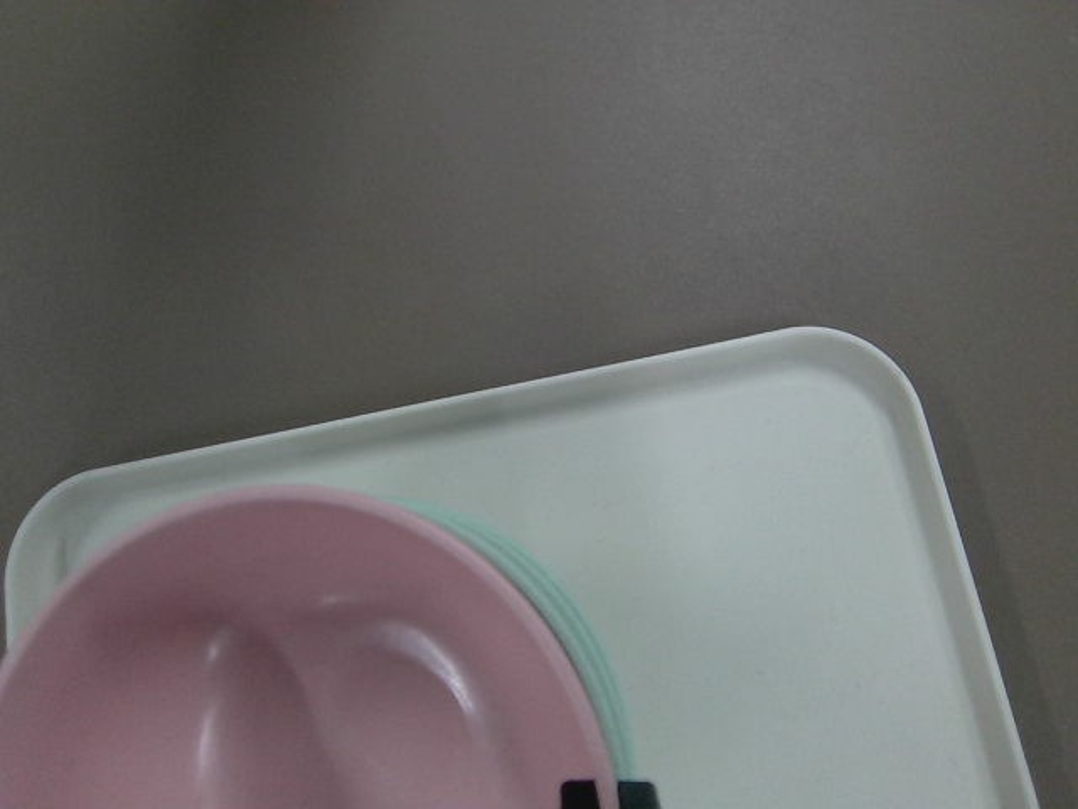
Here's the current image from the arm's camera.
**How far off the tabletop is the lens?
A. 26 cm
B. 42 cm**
A. 26 cm

